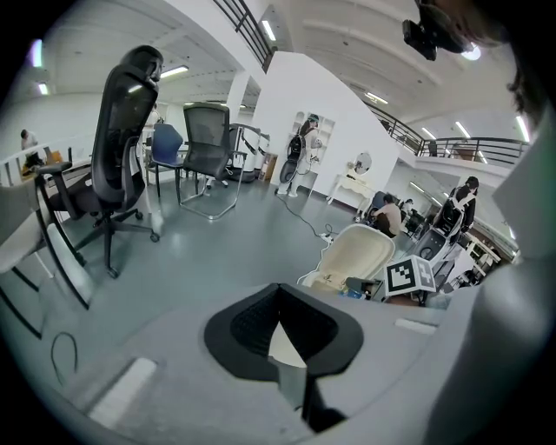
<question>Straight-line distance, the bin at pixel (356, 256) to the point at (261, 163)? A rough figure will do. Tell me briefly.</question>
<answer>Close to 301 cm.</answer>
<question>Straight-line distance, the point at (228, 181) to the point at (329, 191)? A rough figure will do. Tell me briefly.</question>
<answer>Close to 251 cm.</answer>
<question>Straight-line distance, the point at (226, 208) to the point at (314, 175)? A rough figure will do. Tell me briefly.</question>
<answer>Close to 258 cm.</answer>
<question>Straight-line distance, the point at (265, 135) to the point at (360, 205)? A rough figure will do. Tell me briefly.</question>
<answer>Close to 303 cm.</answer>
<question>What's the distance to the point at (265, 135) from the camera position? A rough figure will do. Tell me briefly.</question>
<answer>Roughly 272 cm.</answer>
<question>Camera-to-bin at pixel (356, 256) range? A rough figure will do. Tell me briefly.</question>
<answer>Approximately 36 cm.</answer>
